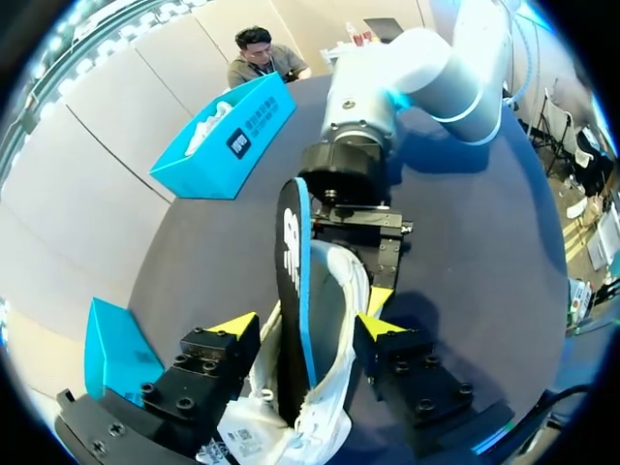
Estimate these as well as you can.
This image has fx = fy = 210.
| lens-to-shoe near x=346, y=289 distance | 157 millimeters |
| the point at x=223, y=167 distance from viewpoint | 375 millimeters |
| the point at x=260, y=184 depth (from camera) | 409 millimeters |
